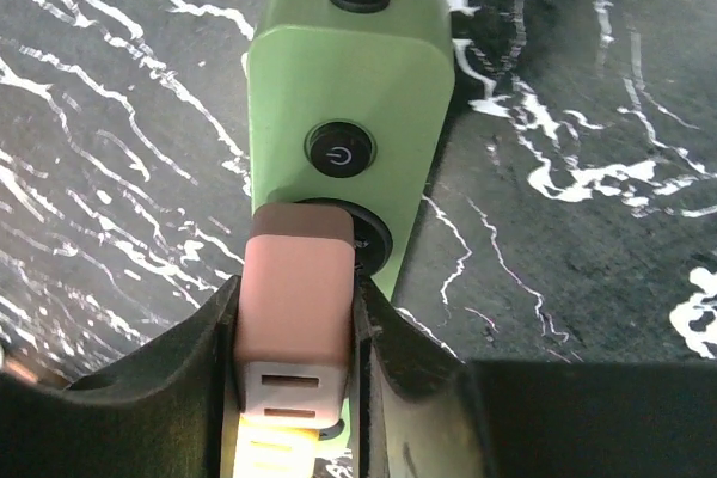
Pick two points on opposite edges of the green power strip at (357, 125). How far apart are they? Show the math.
Real size: about 4.5 cm
Edge pixels: (247, 94), (435, 148)
Apparent size = sqrt((435 - 247)^2 + (148 - 94)^2) = 196 px
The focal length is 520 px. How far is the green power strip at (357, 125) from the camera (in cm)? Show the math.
Depth = focal length * real size / apparent size = 520 * 4.5 / 196 = 11.9 cm
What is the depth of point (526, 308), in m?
0.190
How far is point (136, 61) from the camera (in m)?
0.176
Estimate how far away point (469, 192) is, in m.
0.163
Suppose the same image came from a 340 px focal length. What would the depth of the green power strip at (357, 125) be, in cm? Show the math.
Depth = focal length * real size / apparent size = 340 * 4.5 / 196 = 7.8 cm
